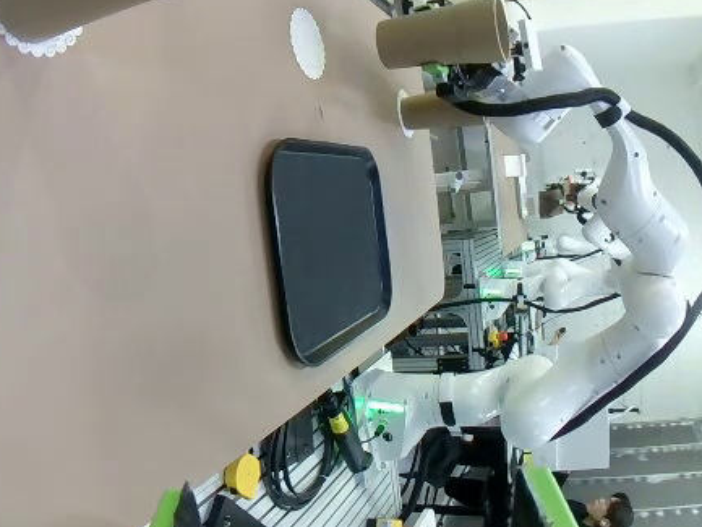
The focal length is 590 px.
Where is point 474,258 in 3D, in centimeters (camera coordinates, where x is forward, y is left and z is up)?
(269.1, -57.1, 2.4)

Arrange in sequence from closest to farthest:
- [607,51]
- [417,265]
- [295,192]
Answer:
[295,192] < [417,265] < [607,51]

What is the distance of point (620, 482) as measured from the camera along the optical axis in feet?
15.578

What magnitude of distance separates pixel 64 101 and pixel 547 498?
0.391 m

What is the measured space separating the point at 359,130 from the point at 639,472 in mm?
5232

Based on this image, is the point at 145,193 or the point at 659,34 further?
the point at 659,34

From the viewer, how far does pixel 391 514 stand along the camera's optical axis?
1301 mm

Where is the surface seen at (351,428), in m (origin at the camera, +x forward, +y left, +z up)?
(1.028, 0.001, -0.296)

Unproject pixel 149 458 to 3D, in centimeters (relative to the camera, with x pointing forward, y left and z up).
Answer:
(42.8, 15.9, -15.2)

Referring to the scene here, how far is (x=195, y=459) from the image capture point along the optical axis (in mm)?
480

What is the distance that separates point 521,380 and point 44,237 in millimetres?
917

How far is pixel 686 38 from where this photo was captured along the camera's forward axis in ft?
13.333

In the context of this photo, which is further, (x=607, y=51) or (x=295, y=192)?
(x=607, y=51)

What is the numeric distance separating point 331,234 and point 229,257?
0.233 metres

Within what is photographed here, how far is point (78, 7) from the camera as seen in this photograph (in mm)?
299

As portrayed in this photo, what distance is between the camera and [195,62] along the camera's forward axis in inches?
20.31

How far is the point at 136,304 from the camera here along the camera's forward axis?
434 mm

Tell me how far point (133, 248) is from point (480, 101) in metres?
0.568

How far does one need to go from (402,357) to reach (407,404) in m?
1.692

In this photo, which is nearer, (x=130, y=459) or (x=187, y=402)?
(x=130, y=459)

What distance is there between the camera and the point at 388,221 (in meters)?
0.981

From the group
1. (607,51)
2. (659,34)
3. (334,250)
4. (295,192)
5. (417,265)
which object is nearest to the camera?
(295,192)

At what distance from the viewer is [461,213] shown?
356.7 cm
